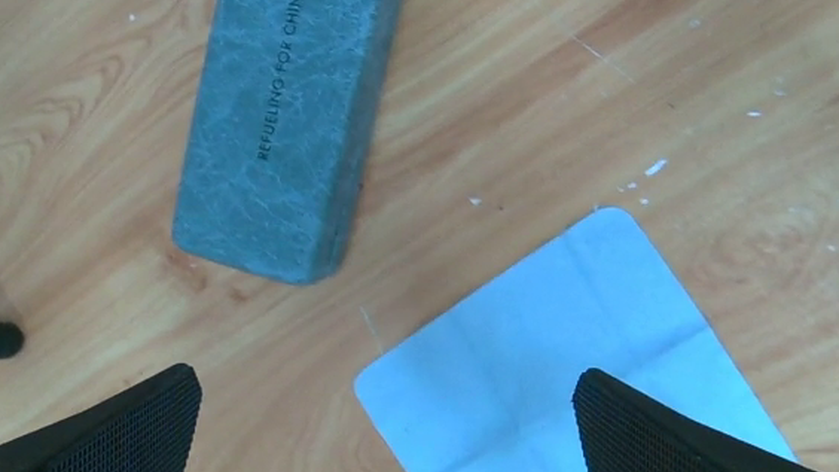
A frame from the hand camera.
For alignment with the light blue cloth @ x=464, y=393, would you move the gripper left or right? From what I can see, right.
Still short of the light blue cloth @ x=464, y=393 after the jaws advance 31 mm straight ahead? Yes.
